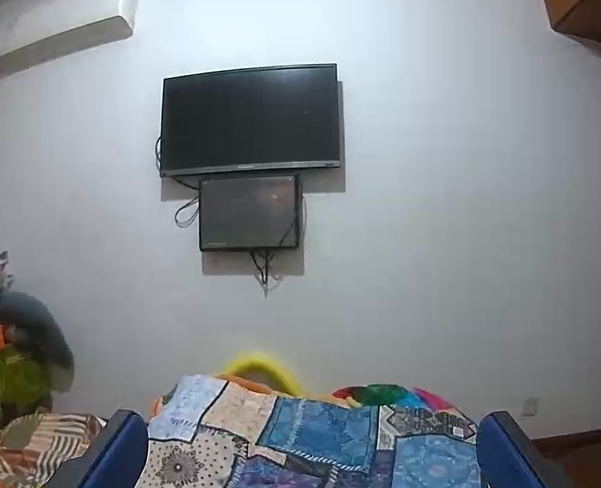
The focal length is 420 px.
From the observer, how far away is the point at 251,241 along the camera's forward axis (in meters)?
1.641

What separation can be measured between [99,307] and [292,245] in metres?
0.923

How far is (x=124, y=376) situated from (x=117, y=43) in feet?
5.222

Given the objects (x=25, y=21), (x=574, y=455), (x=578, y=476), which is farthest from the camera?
(x=25, y=21)

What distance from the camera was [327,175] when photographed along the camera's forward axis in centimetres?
169.8

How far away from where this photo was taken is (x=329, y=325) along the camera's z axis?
66.69 inches

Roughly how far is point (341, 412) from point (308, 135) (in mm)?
1071

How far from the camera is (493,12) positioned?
5.440 feet

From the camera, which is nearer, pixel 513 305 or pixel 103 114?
pixel 513 305

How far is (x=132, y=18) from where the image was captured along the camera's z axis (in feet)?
5.724

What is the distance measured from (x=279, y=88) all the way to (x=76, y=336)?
1.424 metres

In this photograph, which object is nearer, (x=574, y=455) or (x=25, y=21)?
(x=574, y=455)

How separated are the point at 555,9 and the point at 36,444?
2.725m

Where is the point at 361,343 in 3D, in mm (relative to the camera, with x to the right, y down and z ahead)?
(249, 403, 1685)

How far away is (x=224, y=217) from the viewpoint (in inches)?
64.85

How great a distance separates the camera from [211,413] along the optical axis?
0.888 metres

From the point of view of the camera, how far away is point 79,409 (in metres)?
1.762

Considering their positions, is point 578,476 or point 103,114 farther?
point 103,114

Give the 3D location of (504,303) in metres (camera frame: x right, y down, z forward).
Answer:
(0.862, 0.230, 1.643)

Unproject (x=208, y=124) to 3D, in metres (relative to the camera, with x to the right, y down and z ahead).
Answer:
(-0.369, -0.493, 1.662)

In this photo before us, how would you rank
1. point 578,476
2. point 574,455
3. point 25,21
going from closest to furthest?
point 578,476
point 574,455
point 25,21

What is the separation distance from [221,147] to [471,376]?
140.9cm

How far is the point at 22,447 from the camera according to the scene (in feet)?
3.212
